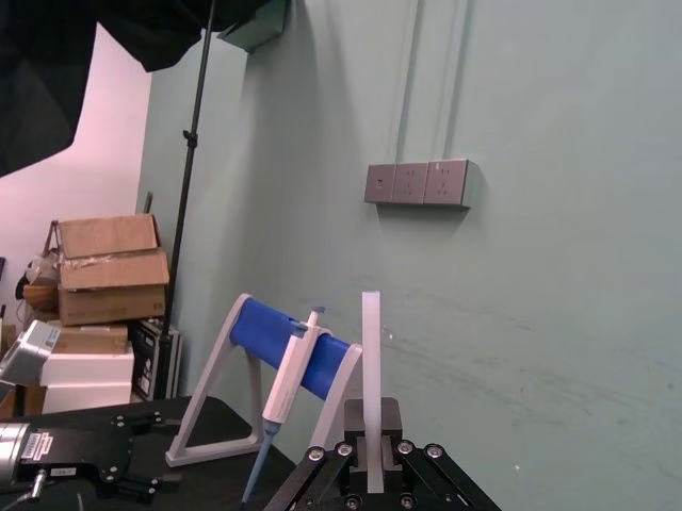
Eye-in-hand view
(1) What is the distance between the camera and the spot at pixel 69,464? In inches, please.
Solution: roughly 16 inches
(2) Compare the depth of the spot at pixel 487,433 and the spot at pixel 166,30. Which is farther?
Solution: the spot at pixel 166,30
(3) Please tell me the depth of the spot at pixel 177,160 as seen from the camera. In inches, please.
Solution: roughly 80 inches
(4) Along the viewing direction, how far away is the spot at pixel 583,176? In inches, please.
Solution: roughly 26 inches
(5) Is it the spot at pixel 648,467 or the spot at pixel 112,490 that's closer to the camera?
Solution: the spot at pixel 112,490
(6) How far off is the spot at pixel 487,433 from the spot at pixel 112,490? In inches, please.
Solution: roughly 23 inches
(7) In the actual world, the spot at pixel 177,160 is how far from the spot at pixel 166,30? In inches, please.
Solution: roughly 36 inches
